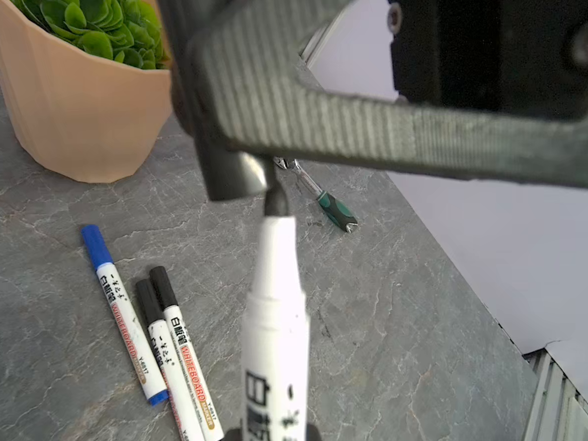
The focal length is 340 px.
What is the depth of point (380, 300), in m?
0.423
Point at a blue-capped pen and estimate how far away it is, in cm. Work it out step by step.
Location: (124, 310)
Edge pixels: (88, 225), (160, 403)
Size in the image = sqrt((160 - 88)^2 + (403 - 225)^2) = 192 px
Actual size ≈ 13.8 cm
Depth = focal length * actual size / size in the image = 340 * 13.8 / 192 = 24.4 cm
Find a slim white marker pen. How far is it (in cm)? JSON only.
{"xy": [274, 326], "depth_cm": 6.1}
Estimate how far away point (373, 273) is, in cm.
44.3
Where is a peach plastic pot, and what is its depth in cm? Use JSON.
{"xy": [69, 109], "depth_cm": 22.0}
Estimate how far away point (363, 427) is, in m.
0.315
